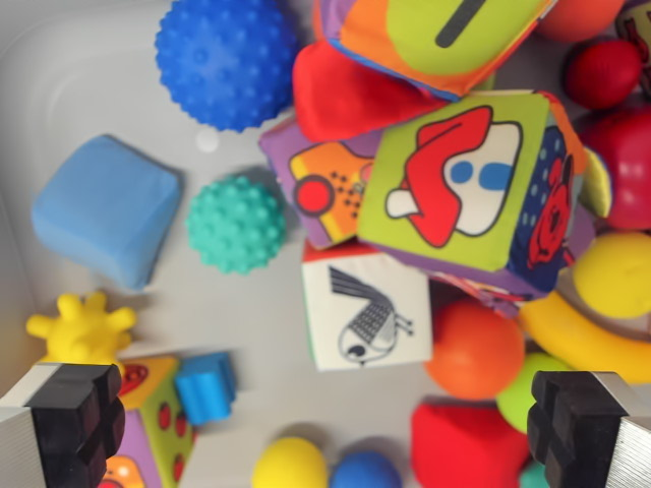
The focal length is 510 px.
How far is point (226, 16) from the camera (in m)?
0.282
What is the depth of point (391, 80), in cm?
24.8
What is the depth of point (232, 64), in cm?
28.7
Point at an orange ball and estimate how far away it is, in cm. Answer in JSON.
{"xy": [475, 349], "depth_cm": 34.4}
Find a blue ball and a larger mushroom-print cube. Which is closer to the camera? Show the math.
Blue ball: at (364, 471), depth ≈ 41.0 cm
Larger mushroom-print cube: at (468, 183), depth ≈ 22.3 cm
Depths: 22.3 < 41.0
Closer: larger mushroom-print cube
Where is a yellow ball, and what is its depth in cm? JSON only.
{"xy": [290, 465], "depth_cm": 39.6}
